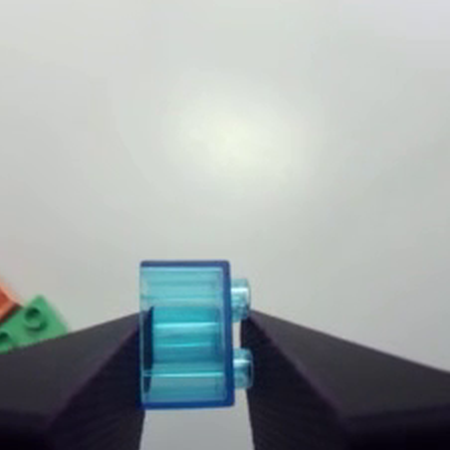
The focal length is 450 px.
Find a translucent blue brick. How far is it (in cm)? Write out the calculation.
Position in the image: (184, 335)
Opposite edges: (191, 261), (191, 409)
Apparent size = 409 - 261 = 148 px
Physical size ≈ 3.3 cm
Depth = focal length * physical size / apparent size = 450 * 3.3 / 148 = 10.0 cm
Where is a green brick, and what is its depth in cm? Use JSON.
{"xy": [26, 325], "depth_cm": 16.3}
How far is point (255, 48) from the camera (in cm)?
26.2
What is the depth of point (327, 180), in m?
0.220
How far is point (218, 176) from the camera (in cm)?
22.0
